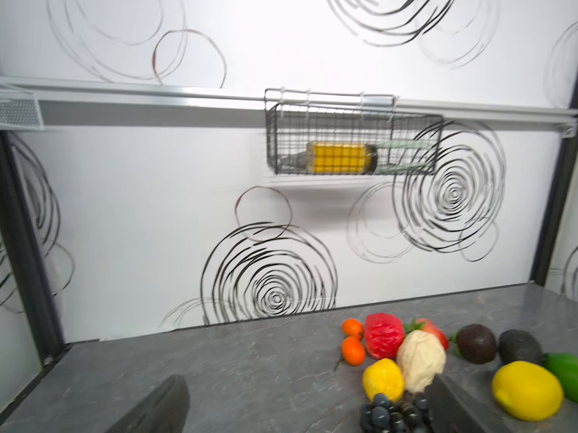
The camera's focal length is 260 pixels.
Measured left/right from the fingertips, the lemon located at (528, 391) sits 28.1 cm right.
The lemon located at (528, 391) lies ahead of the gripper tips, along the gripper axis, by 15.4 cm.
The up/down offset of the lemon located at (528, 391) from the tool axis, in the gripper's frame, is 23.3 cm down.
